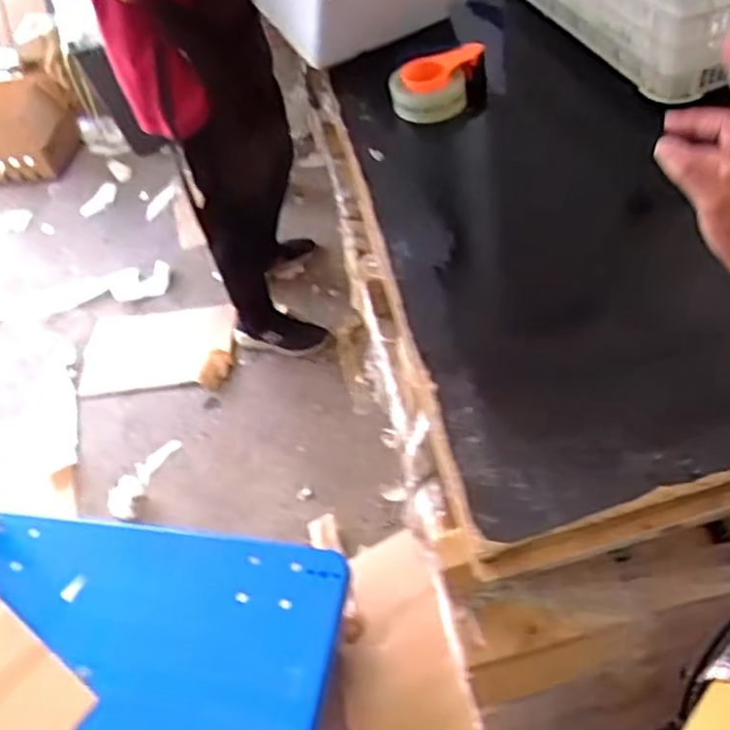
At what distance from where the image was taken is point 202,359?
199.8 cm

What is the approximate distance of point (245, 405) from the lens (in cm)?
187.1

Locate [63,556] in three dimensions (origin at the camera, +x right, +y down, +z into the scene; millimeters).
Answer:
(-577, 367, 1475)

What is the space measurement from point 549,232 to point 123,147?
169.9cm

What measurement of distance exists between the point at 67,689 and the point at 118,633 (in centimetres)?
11.3

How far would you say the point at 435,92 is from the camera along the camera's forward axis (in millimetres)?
1154

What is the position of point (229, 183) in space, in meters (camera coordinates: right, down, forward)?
(-0.315, -0.426, 1.693)

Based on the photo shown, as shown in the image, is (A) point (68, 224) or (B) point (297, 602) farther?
(A) point (68, 224)

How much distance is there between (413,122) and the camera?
1.193 metres

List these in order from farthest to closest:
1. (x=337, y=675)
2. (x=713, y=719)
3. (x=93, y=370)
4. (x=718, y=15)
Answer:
(x=93, y=370)
(x=337, y=675)
(x=718, y=15)
(x=713, y=719)

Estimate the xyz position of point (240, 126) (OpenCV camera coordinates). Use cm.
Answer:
(-26.4, -51.4, 154.4)

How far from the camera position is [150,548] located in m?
1.450

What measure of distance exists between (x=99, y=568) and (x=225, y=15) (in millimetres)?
1081

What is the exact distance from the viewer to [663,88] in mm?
1076

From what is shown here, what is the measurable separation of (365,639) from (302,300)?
3.082 ft

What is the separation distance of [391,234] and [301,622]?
2.426 ft

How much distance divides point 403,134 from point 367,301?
0.348 m

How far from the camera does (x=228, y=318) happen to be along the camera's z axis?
80.51 inches

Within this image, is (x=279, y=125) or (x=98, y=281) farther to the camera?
(x=98, y=281)

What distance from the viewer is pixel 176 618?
4.438 ft

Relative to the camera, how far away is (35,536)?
1.514m

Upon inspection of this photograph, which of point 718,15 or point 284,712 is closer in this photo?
point 718,15

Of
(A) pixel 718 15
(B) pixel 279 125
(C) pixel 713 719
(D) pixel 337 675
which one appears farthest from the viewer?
(B) pixel 279 125
